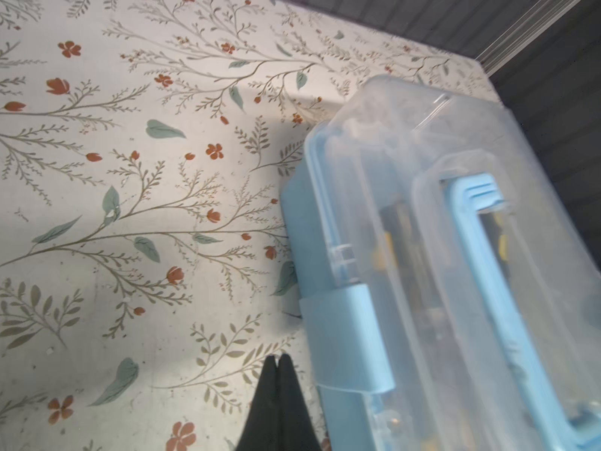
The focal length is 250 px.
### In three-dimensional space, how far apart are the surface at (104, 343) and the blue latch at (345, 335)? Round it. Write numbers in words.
Fourteen centimetres.

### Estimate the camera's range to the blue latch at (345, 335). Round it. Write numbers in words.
Thirteen centimetres.

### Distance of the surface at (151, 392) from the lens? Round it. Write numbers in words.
Fifteen centimetres.

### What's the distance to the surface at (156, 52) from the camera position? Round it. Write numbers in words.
Twenty-three centimetres.

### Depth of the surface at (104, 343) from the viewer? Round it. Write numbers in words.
Fifteen centimetres.

